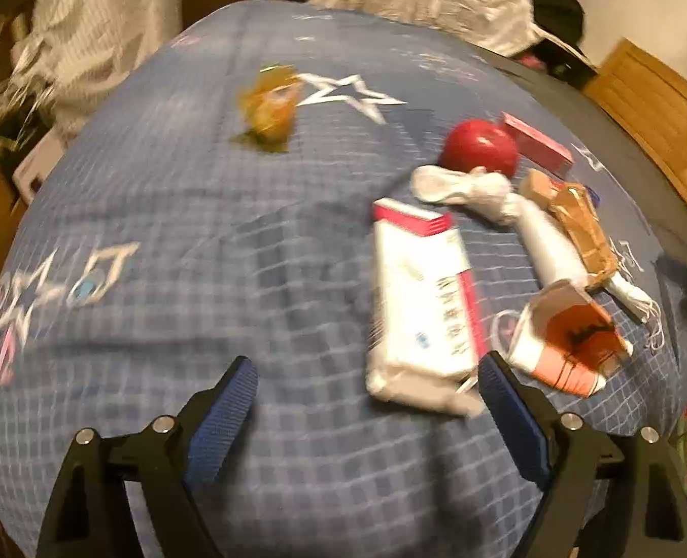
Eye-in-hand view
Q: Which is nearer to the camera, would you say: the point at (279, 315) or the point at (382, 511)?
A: The closer one is the point at (382, 511).
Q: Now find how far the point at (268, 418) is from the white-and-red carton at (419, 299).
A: Best guess: 3.8 inches.
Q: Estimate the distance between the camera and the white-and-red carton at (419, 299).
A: I'd estimate 6.3 inches.
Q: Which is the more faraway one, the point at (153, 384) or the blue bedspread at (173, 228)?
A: That's the blue bedspread at (173, 228).
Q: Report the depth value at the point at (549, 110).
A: 24.7 inches.
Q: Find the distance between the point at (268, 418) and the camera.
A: It's roughly 4.9 inches from the lens.
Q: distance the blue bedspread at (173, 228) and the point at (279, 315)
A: Straight line: 3.7 inches.
